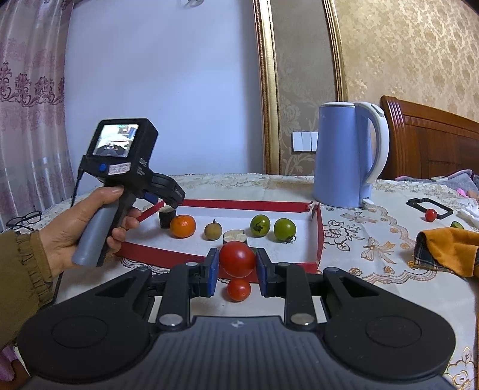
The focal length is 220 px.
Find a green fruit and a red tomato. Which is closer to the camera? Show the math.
Green fruit: at (260, 225), depth ≈ 34.8 cm
Red tomato: at (236, 257), depth ≈ 13.5 cm
Depths: 13.5 < 34.8
Answer: red tomato
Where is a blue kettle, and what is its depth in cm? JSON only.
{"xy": [346, 171], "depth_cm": 43.4}
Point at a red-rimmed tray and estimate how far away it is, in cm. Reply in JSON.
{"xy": [162, 255], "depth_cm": 28.0}
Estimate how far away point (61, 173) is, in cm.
112.1
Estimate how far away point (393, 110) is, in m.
0.855
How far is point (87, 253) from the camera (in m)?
0.197
